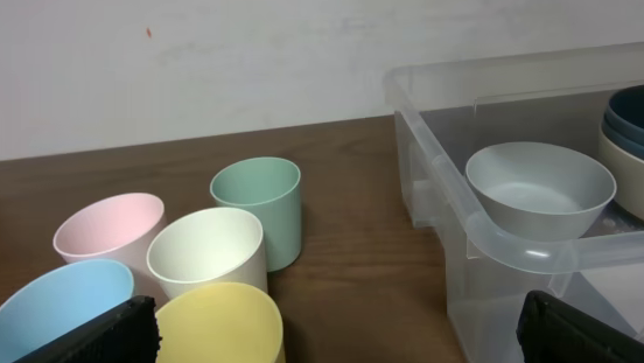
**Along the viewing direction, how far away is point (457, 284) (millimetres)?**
About 248 mm from the camera.

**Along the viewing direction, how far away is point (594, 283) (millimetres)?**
About 167 mm from the camera.

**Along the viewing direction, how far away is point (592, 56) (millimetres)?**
About 358 mm from the camera.

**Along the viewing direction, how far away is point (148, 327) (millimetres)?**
About 93 mm from the camera.

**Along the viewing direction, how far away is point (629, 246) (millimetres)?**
About 152 mm from the camera.

